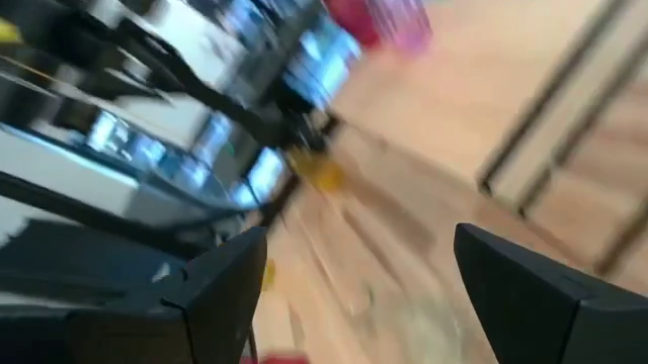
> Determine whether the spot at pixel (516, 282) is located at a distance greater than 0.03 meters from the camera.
yes
